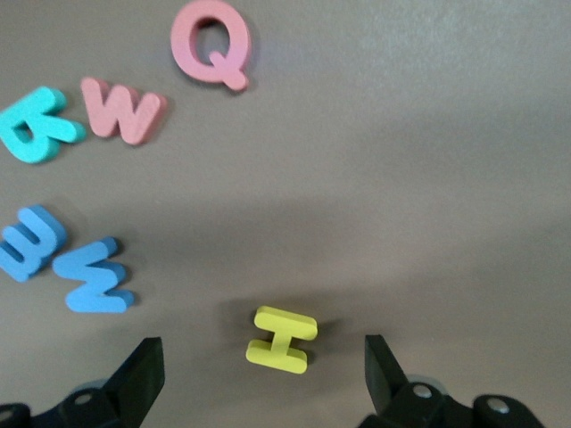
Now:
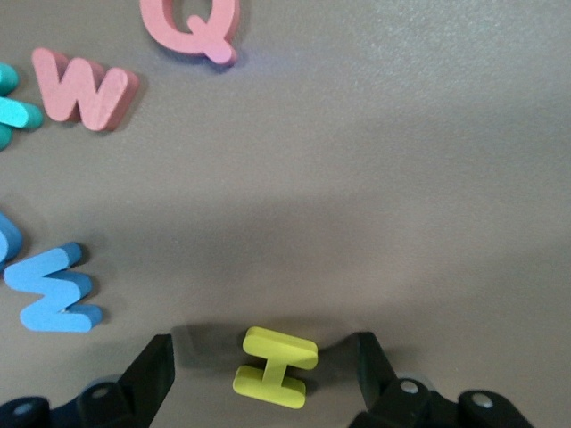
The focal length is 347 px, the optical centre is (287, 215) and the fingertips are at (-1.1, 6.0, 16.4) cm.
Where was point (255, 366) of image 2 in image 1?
[264, 340]
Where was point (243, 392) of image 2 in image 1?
[254, 361]
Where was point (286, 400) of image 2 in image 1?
[291, 367]
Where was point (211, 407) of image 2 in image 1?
[227, 374]
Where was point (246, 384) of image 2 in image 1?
[257, 354]
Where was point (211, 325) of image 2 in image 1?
[228, 304]
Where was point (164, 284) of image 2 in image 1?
[187, 272]
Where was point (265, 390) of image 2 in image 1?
[273, 358]
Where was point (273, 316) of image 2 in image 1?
[279, 296]
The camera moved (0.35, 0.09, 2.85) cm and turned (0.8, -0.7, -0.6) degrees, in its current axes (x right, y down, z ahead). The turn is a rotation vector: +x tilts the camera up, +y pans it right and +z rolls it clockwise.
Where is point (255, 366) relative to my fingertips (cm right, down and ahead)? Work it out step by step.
Same point in image 1: (264, 340)
Lens distortion: small
Without the rotation = (264, 340) rotated by (-0.8, 0.7, 0.6) degrees = (267, 345)
Parallax in y = 345 − 366 = -21 px
Pixels from centre = 345 − 215 = 130 px
Depth = (focal length × move down − pixels from centre × move ahead) ÷ parallax = (347 × 0.09 − 130 × 2.85) ÷ (-21) = (31.23 − 370.5) ÷ (-21) = -339.27 ÷ (-21) = 16.2 cm
Right of the camera = (x − centre x) × depth ÷ focal length = (255 − 287) × 16.2 ÷ 347 = -1.5 cm
Down from the camera = (y − centre y) × depth ÷ focal length = (366 − 215) × 16.2 ÷ 347 = 7.0 cm
From the fingertips = (right, down, depth) − fingertips = (-1.5, 7.0, 16.2) − (-1.1, 6.0, 16.4) = (-0.4, 1.0, -0.2) cm
Between the fingers? maybe
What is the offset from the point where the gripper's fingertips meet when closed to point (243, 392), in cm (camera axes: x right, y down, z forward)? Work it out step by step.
Same point in image 1: (254, 361)
Lens distortion: small
Without the rotation = (254, 361) rotated by (-0.8, 0.7, 0.6) degrees = (257, 366)
Parallax in y = 366 − 392 = -26 px
Pixels from centre = 366 − 215 = 151 px
Depth = (focal length × move down − pixels from centre × move ahead) ÷ parallax = (347 × 0.09 − 151 × 2.85) ÷ (-26) = (31.23 − 430.35) ÷ (-26) = -399.12 ÷ (-26) = 15.4 cm
Right of the camera = (x − centre x) × depth ÷ focal length = (243 − 287) × 15.4 ÷ 347 = -2.0 cm
Down from the camera = (y − centre y) × depth ÷ focal length = (392 − 215) × 15.4 ÷ 347 = 7.9 cm
From the fingertips = (right, down, depth) − fingertips = (-2.0, 7.9, 15.4) − (-1.1, 6.0, 16.4) = (-0.9, 1.9, -1.0) cm
Between the fingers? maybe
